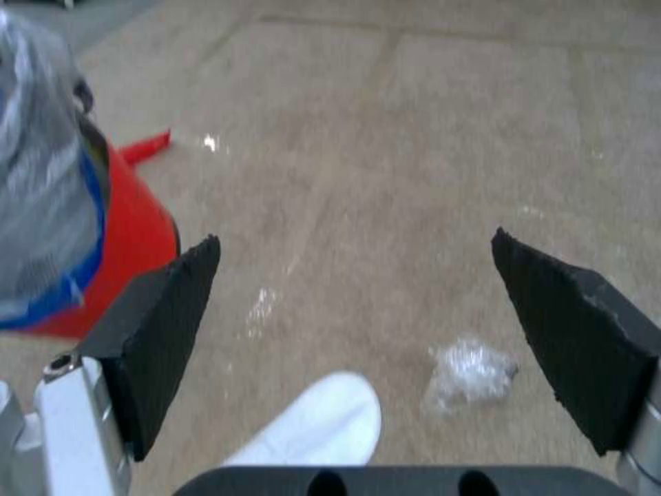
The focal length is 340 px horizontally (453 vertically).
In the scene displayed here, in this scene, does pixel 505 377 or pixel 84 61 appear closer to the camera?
pixel 505 377

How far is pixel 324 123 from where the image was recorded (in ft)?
2.834

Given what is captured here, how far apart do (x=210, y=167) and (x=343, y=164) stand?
0.319 metres

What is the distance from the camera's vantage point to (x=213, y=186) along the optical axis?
76.0 centimetres

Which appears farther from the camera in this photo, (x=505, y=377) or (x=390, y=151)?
(x=390, y=151)

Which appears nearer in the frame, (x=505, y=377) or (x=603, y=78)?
(x=505, y=377)

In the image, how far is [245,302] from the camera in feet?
1.907

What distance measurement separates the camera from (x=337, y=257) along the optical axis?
0.618 meters

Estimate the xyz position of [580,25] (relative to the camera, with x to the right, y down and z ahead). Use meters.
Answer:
(0.770, -0.521, 1.040)

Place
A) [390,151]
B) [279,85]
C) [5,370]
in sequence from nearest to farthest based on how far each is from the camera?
[5,370]
[390,151]
[279,85]

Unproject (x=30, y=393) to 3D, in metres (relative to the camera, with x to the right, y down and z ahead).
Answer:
(-0.469, 0.168, 0.519)

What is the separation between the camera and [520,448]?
16.63 inches

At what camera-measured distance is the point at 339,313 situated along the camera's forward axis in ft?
1.815

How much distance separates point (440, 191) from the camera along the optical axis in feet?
2.267

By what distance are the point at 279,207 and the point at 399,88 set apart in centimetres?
45.4

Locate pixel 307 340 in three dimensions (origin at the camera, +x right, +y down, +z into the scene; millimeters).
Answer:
(-39, 108, 531)

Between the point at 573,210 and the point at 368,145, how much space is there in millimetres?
425

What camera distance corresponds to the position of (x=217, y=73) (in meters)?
1.070

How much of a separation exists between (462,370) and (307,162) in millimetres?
500

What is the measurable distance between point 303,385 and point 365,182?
1.205 feet

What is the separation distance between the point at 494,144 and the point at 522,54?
15.07 inches

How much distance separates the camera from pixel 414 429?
0.445m

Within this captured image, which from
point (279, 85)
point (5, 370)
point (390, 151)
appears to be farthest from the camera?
point (279, 85)
